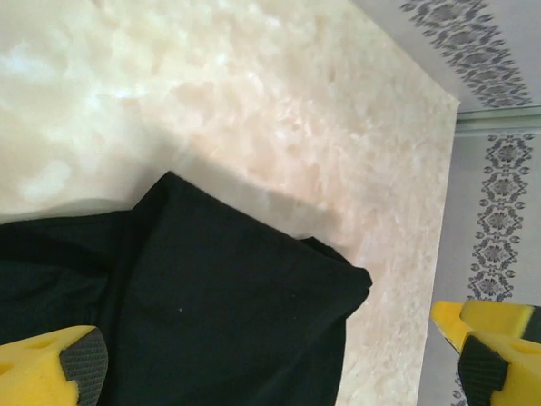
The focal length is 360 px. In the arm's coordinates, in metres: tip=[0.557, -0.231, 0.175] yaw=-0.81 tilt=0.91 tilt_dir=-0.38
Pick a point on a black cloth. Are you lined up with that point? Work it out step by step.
Black cloth: pixel (219, 312)
Going straight down, the gripper lands at: (75, 259)
Gap right in the image ≈ 0.080 m
Gap up in the image ≈ -0.048 m
Image right, in the arm's axes = (cos(yaw), sin(yaw)) = (cos(-0.81), sin(-0.81)) = (0.689, -0.724)
Image up, in the arm's axes = (-sin(yaw), cos(yaw)) = (0.724, 0.689)
Move = gap right × image right + gap up × image up = 0.080 × (0.689, -0.724) + (-0.048) × (0.724, 0.689) = (0.020, -0.091) m
Goal = tip + move = (0.557, -0.231) + (0.020, -0.091) = (0.577, -0.322) m
Length of the move = √(0.020² + (-0.091)²) = 0.093 m
Lined up (within 0.02 m)? 0.093 ≥ 0.02, so no
